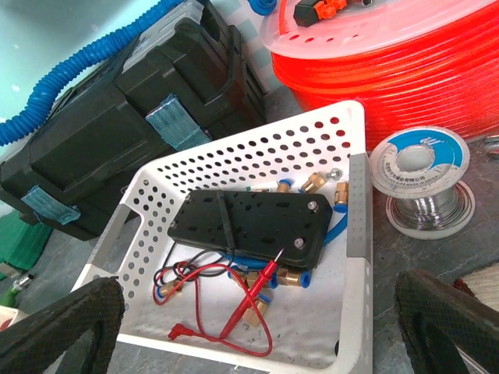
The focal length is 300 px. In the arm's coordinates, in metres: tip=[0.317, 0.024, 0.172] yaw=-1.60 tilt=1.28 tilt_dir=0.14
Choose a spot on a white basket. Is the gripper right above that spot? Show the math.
White basket: at (307, 319)
Where the gripper would land: (338, 355)
Gap right in the picture: about -0.043 m
Gap up in the picture: about 0.050 m
Picture right, in the arm's axes = (cos(yaw), sin(yaw)) = (cos(-1.60), sin(-1.60)) = (-0.029, -1.000)
Picture up, in the arm's axes = (-sin(yaw), cos(yaw)) = (1.000, -0.029)
Move = gap right * picture right + gap up * picture up = -0.043 * (-0.029, -1.000) + 0.050 * (1.000, -0.029) = (0.051, 0.042) m
New position = tip + move = (0.317, 0.024) + (0.051, 0.042) = (0.368, 0.066) m
Length of the move = sqrt(0.051^2 + 0.042^2) = 0.066 m
Lined up (within 0.02 m)? 0.066 >= 0.02, so no
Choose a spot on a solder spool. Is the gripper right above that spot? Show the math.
Solder spool: at (419, 164)
Where the gripper would land: (338, 355)
Gap right in the picture: about 0.076 m
Gap up in the picture: about 0.115 m
Picture right, in the arm's axes = (cos(yaw), sin(yaw)) = (cos(-1.60), sin(-1.60)) = (-0.029, -1.000)
Picture up, in the arm's axes = (-sin(yaw), cos(yaw)) = (1.000, -0.029)
Move = gap right * picture right + gap up * picture up = 0.076 * (-0.029, -1.000) + 0.115 * (1.000, -0.029) = (0.113, -0.079) m
New position = tip + move = (0.317, 0.024) + (0.113, -0.079) = (0.430, -0.055) m
Length of the move = sqrt(0.113^2 + (-0.079)^2) = 0.138 m
Lined up (within 0.02 m)? 0.138 >= 0.02, so no
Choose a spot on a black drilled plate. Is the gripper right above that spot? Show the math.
Black drilled plate: at (267, 220)
Where the gripper would land: (338, 355)
Gap right in the picture: about -0.061 m
Gap up in the picture: about 0.140 m
Picture right, in the arm's axes = (cos(yaw), sin(yaw)) = (cos(-1.60), sin(-1.60)) = (-0.029, -1.000)
Picture up, in the arm's axes = (-sin(yaw), cos(yaw)) = (1.000, -0.029)
Move = gap right * picture right + gap up * picture up = -0.061 * (-0.029, -1.000) + 0.140 * (1.000, -0.029) = (0.142, 0.057) m
New position = tip + move = (0.317, 0.024) + (0.142, 0.057) = (0.459, 0.081) m
Length of the move = sqrt(0.142^2 + 0.057^2) = 0.153 m
Lined up (within 0.02 m)? 0.153 >= 0.02, so no
